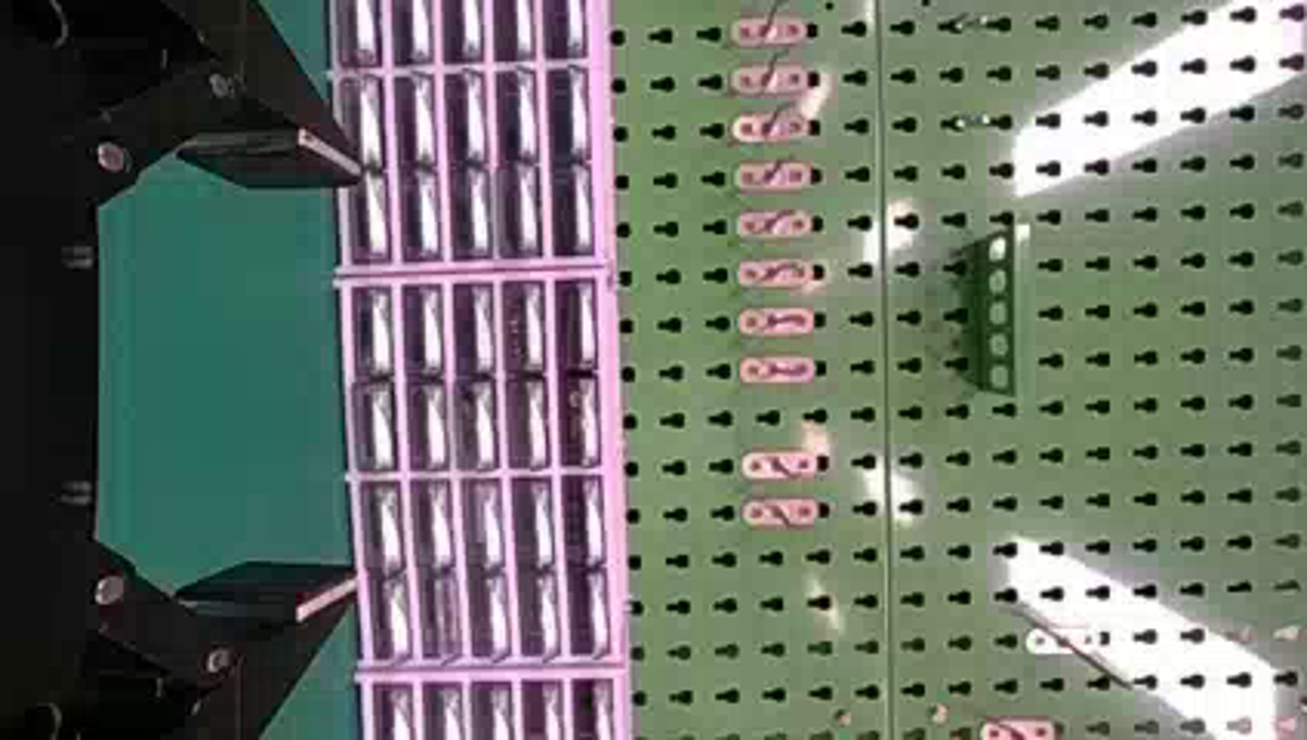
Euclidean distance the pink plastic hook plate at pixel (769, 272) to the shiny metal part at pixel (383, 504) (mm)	428
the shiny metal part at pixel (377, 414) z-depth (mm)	545
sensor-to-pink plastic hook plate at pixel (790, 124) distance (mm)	688
